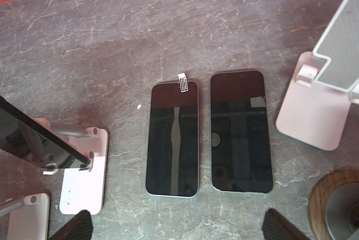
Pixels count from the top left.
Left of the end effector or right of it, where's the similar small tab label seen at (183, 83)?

Right

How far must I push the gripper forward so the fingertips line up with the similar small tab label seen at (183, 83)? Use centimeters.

Around 19.0 centimeters

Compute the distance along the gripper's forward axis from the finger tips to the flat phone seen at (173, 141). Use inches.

Around 5.5 inches

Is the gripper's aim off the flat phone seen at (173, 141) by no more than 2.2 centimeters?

No

